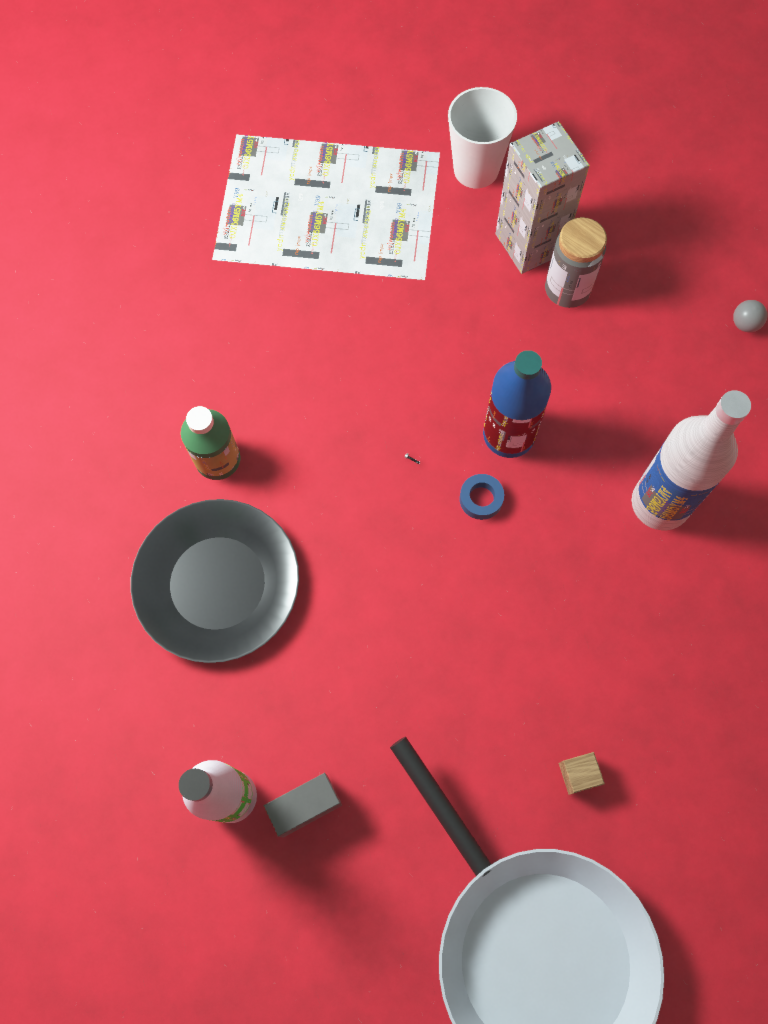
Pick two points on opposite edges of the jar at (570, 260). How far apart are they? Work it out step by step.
Actual span: about 6.0 cm
Edge pixels: (553, 255), (598, 270)
Apparent span = sqrt((598 - 553)^2 + (270 - 255)^2) = 47 px
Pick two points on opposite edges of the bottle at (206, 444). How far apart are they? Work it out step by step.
Actual span: about 5.6 cm
Edge pixels: (189, 453), (231, 432)
Apparent span = sqrt((231 - 189)^2 + (453 - 432)^2) = 47 px
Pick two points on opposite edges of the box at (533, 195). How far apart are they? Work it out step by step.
Actual span: about 9.9 cm
Edge pixels: (502, 191), (578, 203)
Apparent span = sqrt((578 - 502)^2 + (203 - 191)^2) = 77 px
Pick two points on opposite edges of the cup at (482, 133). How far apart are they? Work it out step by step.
Actual span: about 13.1 cm
Edge pixels: (482, 87), (482, 187)
Apparent span = 187 - 87 = 100 px
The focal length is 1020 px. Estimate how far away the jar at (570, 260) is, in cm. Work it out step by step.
Depth = focal length * actual span / apparent span = 1020 * 6.0 / 47 = 130.2 cm
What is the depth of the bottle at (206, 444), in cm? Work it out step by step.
Depth = focal length * actual span / apparent span = 1020 * 5.6 / 47 = 121.5 cm
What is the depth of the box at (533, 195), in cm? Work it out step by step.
Depth = focal length * actual span / apparent span = 1020 * 9.9 / 77 = 131.1 cm
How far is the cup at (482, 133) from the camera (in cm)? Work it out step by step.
Depth = focal length * actual span / apparent span = 1020 * 13.1 / 100 = 133.6 cm
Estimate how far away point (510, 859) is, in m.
1.129
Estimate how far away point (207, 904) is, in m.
1.159
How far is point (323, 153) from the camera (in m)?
1.475
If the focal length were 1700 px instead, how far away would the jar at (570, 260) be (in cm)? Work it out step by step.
Depth = focal length * actual span / apparent span = 1700 * 6.0 / 47 = 217.0 cm
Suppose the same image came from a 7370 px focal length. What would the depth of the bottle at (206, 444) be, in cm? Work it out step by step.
Depth = focal length * actual span / apparent span = 7370 * 5.6 / 47 = 878.1 cm
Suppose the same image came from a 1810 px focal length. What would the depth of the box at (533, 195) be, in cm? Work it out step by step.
Depth = focal length * actual span / apparent span = 1810 * 9.9 / 77 = 232.7 cm
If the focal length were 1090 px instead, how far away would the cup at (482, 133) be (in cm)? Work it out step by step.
Depth = focal length * actual span / apparent span = 1090 * 13.1 / 100 = 142.8 cm
